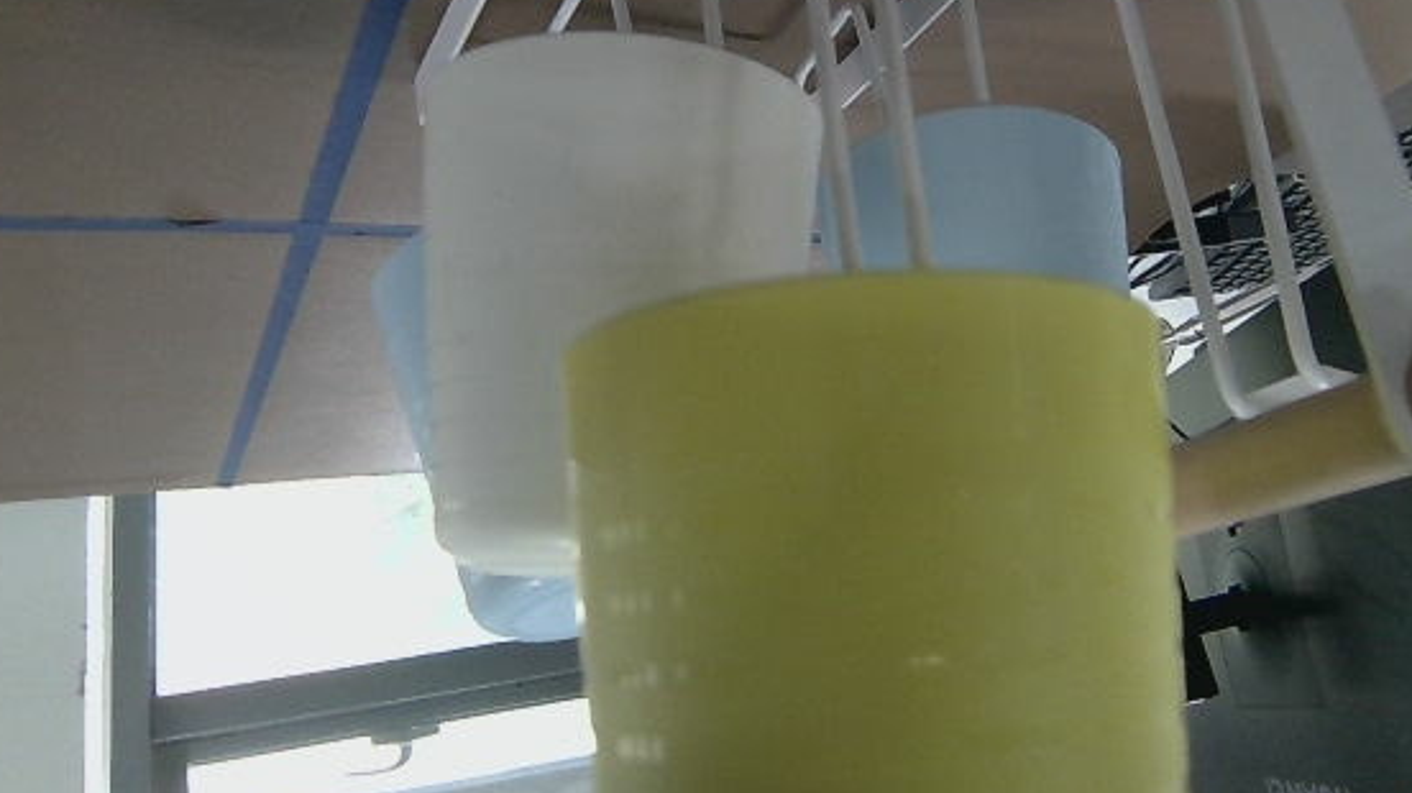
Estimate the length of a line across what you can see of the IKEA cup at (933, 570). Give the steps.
Real size ≈ 6.0 cm
Endpoints: (583, 587), (1171, 560)
Size in pixels = √((1171 − 583)² + (587 − 560)²) = 589 px
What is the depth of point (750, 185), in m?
0.195
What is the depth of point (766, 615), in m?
0.105
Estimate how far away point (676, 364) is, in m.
0.112
